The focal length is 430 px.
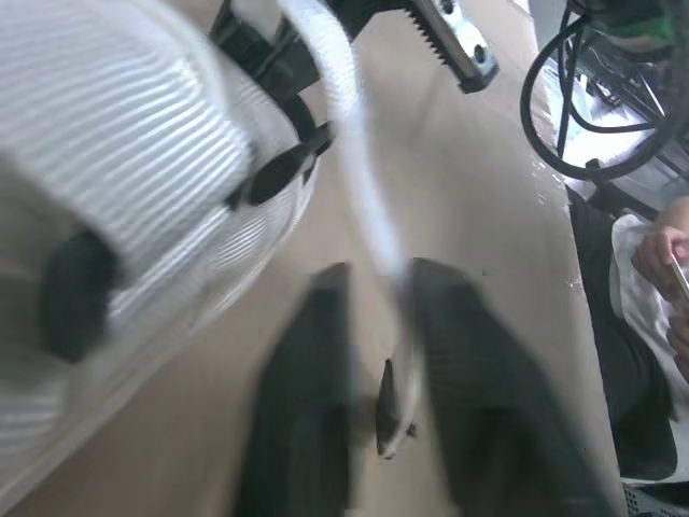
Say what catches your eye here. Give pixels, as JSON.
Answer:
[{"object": "loose white strap", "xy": [351, 139]}]

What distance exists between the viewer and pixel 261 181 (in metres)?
0.082

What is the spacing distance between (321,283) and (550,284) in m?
0.184

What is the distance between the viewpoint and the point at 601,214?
2.929 ft

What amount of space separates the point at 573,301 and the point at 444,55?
0.504 feet

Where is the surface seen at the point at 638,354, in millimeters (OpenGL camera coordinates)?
(555, -189, -802)

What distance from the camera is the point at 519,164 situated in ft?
0.927

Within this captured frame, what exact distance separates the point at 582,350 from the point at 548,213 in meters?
0.094

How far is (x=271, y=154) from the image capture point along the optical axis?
0.085 meters

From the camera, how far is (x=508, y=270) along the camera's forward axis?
0.216 meters

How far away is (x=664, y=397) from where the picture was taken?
0.786 meters

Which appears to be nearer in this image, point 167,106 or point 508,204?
point 167,106

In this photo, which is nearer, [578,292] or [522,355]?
[522,355]

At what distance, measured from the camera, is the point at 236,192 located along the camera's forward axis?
76mm

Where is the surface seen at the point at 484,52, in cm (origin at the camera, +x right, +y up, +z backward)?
(4.7, 7.0, -14.6)

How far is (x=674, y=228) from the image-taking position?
80.6cm

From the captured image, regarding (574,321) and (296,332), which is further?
(574,321)
